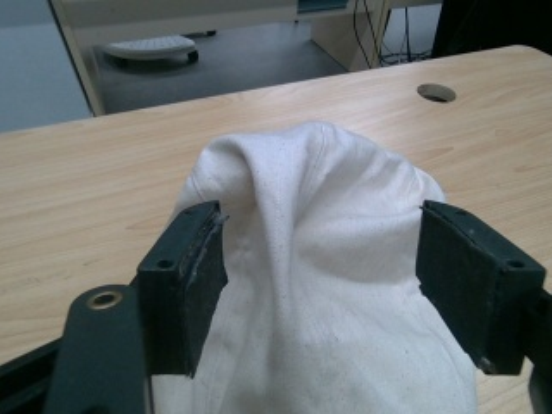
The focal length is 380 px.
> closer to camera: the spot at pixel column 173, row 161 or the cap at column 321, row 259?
The cap at column 321, row 259.
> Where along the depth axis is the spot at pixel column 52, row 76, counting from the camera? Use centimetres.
124.0 cm.
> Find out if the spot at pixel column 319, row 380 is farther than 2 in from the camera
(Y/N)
Y.
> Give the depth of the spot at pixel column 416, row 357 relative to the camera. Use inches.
7.5 in.
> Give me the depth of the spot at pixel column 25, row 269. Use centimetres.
27.6 cm.
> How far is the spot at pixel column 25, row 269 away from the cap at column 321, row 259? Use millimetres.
224 mm.
